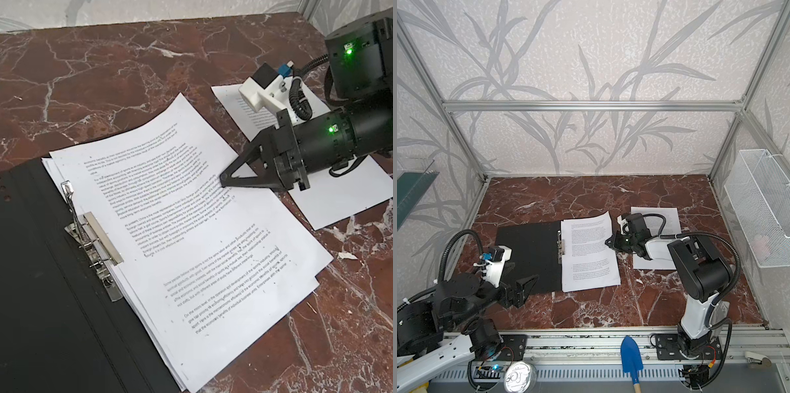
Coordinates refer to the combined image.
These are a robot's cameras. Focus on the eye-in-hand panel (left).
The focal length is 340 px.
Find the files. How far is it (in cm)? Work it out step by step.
Pixel: (291, 290)
Edge pixels: (99, 140), (265, 331)
Size in pixels = √((265 - 99)² + (331 - 140)²) = 253 px
Real size ≈ 31.1 cm
Depth = focal length · real size / size in pixels = 340 · 31.1 / 253 = 41.8 cm
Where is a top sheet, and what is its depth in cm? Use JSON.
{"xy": [178, 217], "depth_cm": 42.3}
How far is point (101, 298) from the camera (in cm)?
34.9
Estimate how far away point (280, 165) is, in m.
0.366
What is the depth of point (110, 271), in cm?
36.4
